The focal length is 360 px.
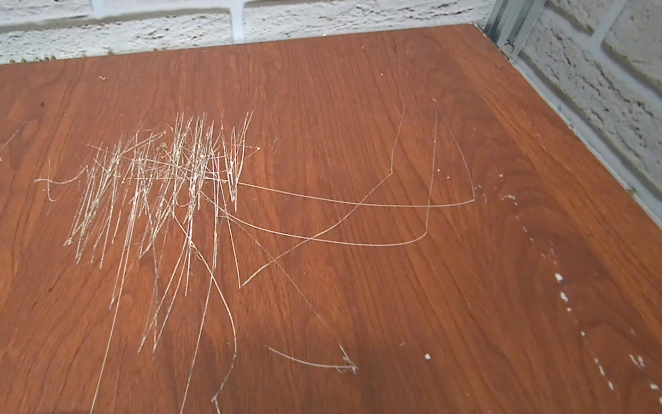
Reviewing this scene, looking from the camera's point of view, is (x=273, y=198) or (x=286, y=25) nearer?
(x=273, y=198)

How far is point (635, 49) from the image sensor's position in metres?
0.335

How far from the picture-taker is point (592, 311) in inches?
8.39

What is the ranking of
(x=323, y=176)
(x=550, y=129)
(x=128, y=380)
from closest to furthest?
1. (x=128, y=380)
2. (x=323, y=176)
3. (x=550, y=129)

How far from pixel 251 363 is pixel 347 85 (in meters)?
0.242

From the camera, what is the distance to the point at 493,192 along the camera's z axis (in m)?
0.263

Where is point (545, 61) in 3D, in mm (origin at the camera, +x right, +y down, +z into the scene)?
(192, -124, 410)

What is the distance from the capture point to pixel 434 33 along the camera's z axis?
409 mm

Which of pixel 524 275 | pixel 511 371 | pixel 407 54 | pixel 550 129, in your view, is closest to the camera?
pixel 511 371

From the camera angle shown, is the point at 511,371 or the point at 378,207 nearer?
the point at 511,371

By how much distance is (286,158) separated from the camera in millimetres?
265

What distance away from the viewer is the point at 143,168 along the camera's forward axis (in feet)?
0.797

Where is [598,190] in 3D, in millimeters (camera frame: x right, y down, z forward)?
(162, -7, 275)

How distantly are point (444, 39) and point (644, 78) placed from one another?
151 millimetres

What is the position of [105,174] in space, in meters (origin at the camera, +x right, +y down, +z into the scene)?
(-0.164, -0.023, 0.236)

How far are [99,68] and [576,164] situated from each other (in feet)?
1.305

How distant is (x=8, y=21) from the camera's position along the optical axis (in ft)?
1.035

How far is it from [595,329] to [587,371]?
0.024 metres

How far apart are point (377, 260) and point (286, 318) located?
0.063m

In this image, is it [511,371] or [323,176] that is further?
[323,176]

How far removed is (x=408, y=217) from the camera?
0.787ft

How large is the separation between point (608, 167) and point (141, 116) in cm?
38.0

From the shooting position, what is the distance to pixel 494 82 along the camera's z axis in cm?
35.4
